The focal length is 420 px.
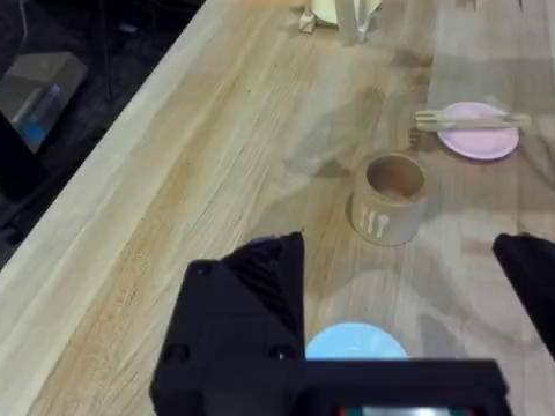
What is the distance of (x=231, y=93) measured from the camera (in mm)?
477

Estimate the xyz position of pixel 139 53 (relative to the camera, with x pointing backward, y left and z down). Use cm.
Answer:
(-201.0, 63.8, -71.7)

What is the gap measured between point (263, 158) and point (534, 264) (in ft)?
0.973

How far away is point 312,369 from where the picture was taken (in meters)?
0.094

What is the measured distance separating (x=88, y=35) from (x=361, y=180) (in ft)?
7.260

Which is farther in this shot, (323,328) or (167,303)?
(167,303)

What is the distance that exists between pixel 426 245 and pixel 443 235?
0.019 m

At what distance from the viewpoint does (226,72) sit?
501mm

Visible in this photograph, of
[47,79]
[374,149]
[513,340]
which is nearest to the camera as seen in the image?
[513,340]

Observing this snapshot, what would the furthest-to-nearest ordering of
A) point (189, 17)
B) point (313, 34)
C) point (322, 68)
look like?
1. point (189, 17)
2. point (313, 34)
3. point (322, 68)

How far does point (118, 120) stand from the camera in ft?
1.512

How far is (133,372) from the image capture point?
303mm

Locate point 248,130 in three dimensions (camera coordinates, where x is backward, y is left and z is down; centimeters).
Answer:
(-44.1, 3.0, -8.1)

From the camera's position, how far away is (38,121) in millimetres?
1667

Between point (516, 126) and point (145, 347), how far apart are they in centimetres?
39.0

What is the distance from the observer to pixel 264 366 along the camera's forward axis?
0.325ft

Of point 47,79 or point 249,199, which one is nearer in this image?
point 249,199

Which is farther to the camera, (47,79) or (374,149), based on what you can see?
(47,79)

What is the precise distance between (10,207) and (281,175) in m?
1.351

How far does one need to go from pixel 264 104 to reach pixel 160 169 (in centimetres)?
13.3

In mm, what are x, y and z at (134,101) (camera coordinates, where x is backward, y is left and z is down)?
(-479, 157, -118)

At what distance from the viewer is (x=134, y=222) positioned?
1.248ft

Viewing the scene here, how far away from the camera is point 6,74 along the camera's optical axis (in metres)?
1.789
